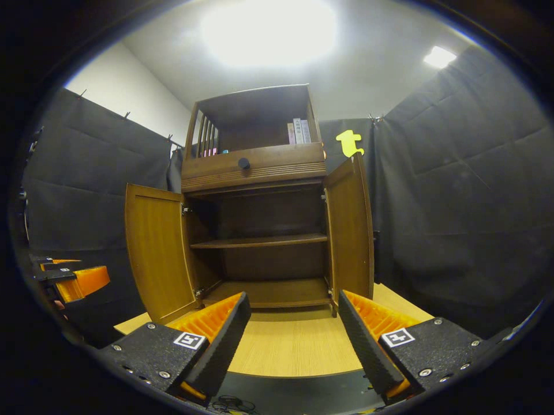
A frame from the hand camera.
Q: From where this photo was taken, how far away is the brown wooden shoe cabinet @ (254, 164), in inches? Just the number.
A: 25.5
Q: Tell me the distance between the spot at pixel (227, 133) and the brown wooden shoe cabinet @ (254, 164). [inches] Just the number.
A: 23.7
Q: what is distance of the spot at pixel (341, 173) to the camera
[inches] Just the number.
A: 17.6
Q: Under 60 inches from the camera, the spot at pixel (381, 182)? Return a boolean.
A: true
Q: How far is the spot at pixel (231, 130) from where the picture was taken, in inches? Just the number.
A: 42.0
